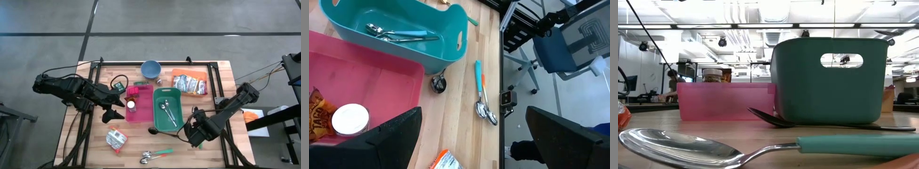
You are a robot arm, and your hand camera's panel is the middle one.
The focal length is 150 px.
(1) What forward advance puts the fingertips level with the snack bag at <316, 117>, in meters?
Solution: 0.090 m
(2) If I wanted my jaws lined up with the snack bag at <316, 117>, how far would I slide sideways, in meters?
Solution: left 0.217 m
